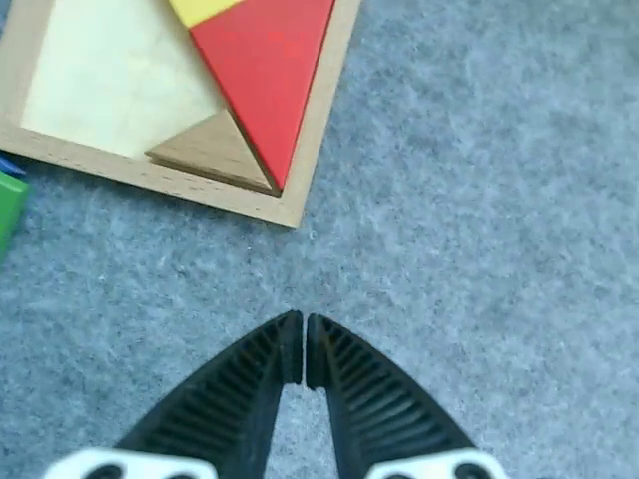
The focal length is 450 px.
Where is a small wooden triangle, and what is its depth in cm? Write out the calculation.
Location: (214, 150)
Edges: (211, 177), (229, 112)
Size in the image = √((229 − 211)² + (177 − 112)²) = 67 px
Physical size ≈ 2.5 cm
Depth = focal length × physical size ÷ size in the image = 450 × 2.5 ÷ 67 = 16.8 cm
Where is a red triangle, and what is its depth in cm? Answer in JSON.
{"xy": [261, 47], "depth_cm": 16.7}
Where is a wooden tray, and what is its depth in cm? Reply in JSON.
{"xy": [72, 119], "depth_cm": 16.3}
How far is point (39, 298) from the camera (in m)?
0.17
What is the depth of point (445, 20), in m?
0.18
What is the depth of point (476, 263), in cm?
18.6
